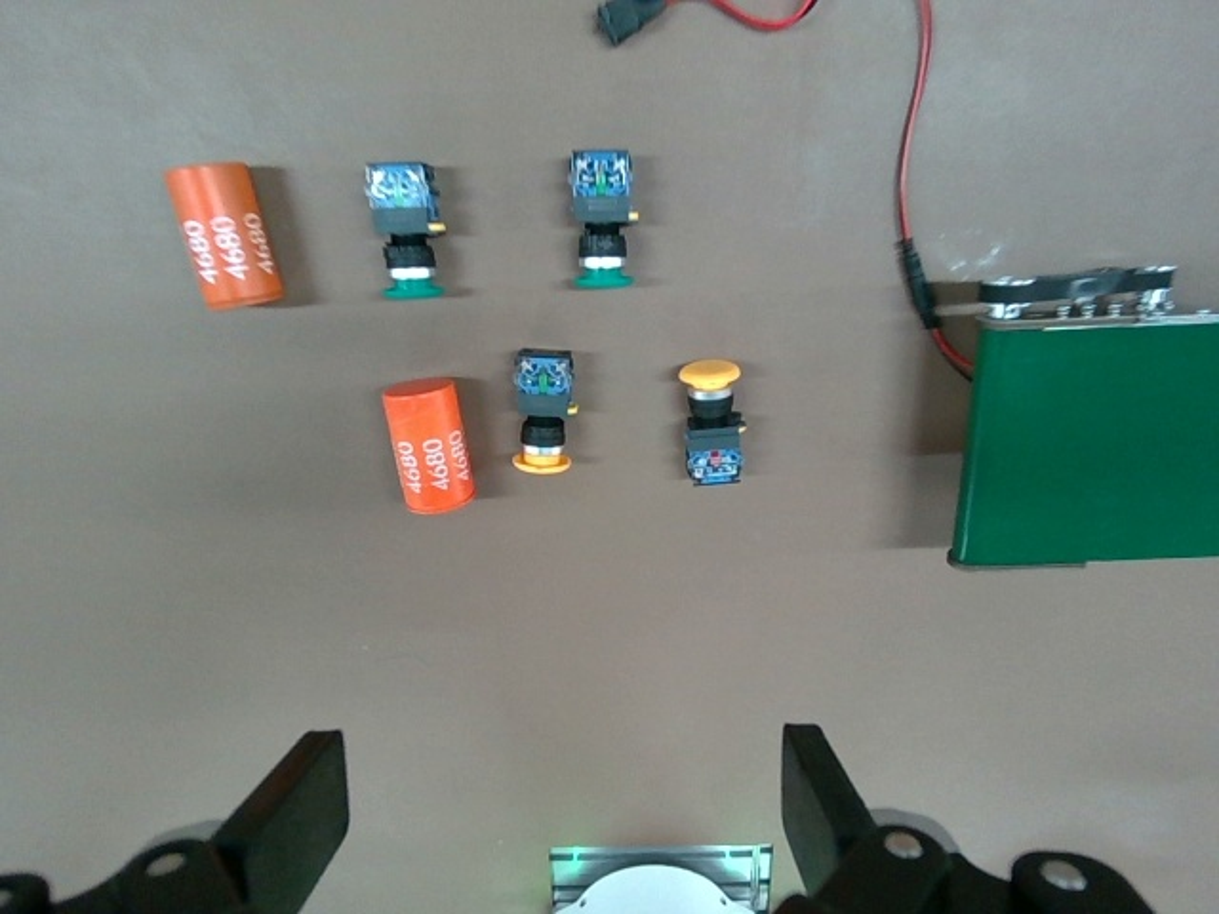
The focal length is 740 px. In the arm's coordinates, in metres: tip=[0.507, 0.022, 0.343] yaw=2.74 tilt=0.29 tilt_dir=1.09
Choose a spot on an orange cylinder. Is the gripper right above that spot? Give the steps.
Orange cylinder: pixel (214, 198)
Going straight down, the gripper lands at: (610, 365)
Error right in the image: about -0.223 m
Error up in the image: about 0.110 m
Image right, in the arm's axes = (cos(yaw), sin(yaw)) = (cos(2.74), sin(2.74)) = (-0.920, 0.391)
Image up, in the arm's axes = (-sin(yaw), cos(yaw)) = (-0.391, -0.920)
Move = error right * image right + error up * image up = -0.223 * (-0.920, 0.391) + 0.110 * (-0.391, -0.920) = (0.162, -0.188) m
Target = tip + move = (0.507, 0.022) + (0.162, -0.188) = (0.669, -0.166) m
Distance to move = sqrt(0.162^2 + (-0.188)^2) = 0.248 m
Lined up (within 0.02 m)? 0.248 >= 0.02, so no
